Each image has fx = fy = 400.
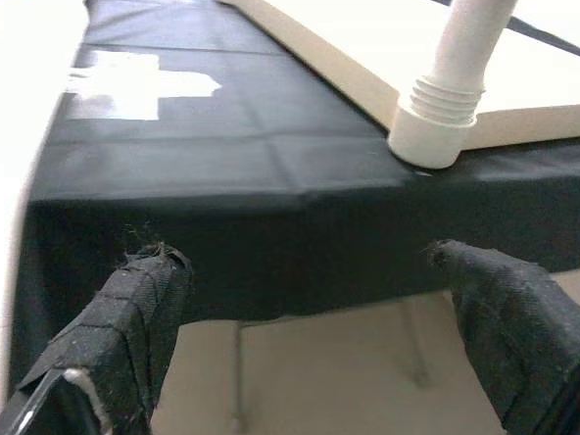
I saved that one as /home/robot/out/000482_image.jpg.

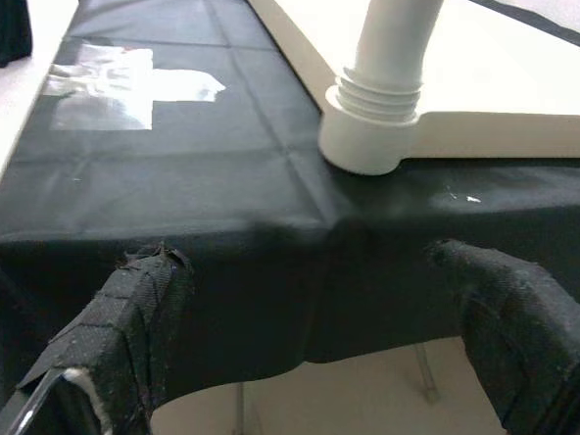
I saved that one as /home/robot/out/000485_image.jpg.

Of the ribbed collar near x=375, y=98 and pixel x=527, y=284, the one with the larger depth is the ribbed collar near x=375, y=98.
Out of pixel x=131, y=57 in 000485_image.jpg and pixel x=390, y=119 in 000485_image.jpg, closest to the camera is pixel x=390, y=119 in 000485_image.jpg.
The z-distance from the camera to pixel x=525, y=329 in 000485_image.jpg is 70 millimeters.
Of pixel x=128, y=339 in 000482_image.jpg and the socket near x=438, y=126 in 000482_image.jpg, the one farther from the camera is the socket near x=438, y=126 in 000482_image.jpg.
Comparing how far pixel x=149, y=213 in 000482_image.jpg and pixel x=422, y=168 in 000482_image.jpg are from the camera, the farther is pixel x=422, y=168 in 000482_image.jpg.
